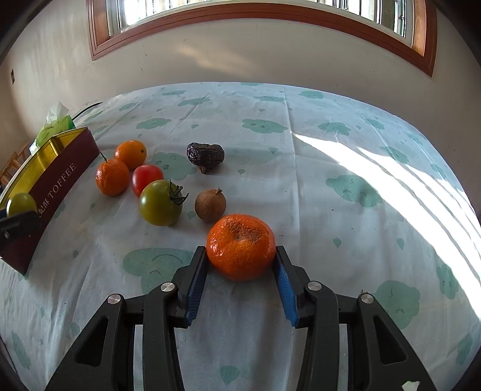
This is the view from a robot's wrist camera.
**From the camera's perspective, is 'to the left of the red tomato @ (144, 174)' a wrong description of where the large orange mandarin @ (241, 242) is?**
yes

**Suppose a toss meant for the large orange mandarin @ (241, 242) hit the red tomato @ (144, 174) instead. Did it go wide to the left or right of the target, as seen by the camera?**
left

**Ranking the objects by how close they appear to the image's bottom edge, closest first, does the large orange mandarin @ (241, 242) rank above the red tomato @ (144, 174)?**
yes

